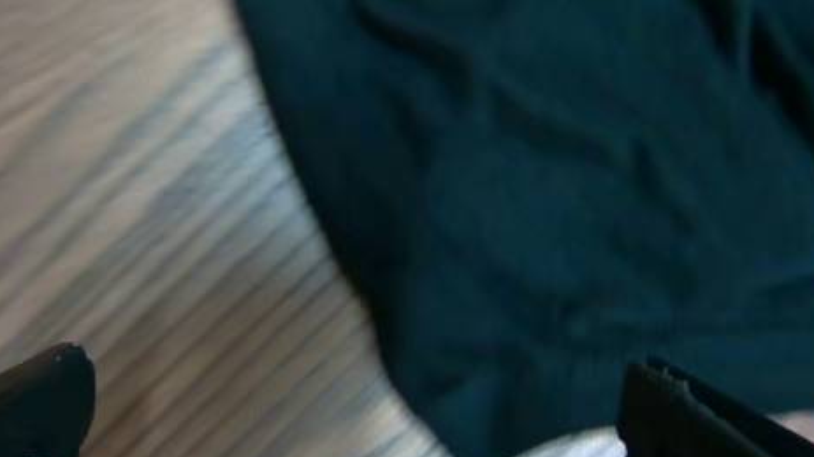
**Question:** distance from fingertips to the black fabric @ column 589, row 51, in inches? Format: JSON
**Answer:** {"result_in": 5.2}

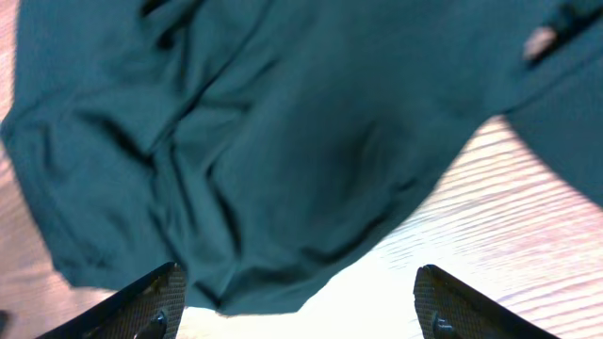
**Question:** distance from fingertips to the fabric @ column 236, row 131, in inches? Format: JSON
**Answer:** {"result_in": 6.7}

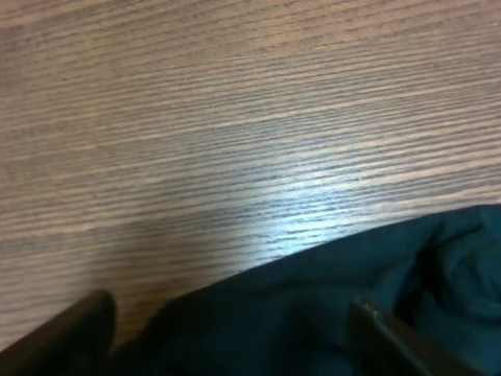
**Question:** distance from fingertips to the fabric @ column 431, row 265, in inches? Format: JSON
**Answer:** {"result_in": 4.4}

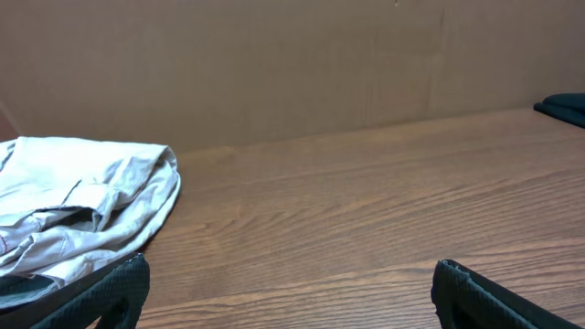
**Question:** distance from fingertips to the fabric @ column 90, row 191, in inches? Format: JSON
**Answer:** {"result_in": 12.5}

